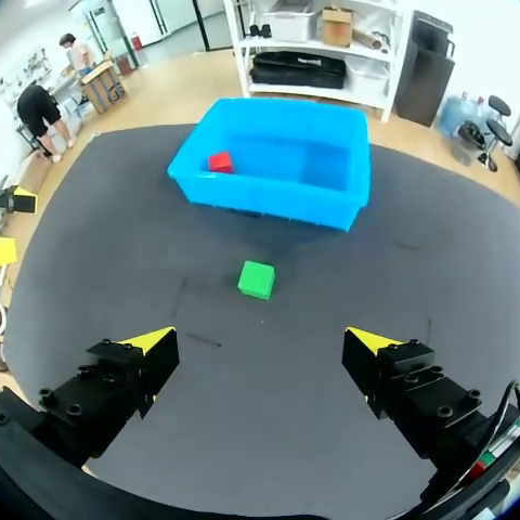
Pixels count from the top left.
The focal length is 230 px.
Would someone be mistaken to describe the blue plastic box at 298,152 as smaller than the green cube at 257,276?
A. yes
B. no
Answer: A
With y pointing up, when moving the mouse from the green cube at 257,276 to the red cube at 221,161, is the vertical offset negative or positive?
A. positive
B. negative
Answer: A
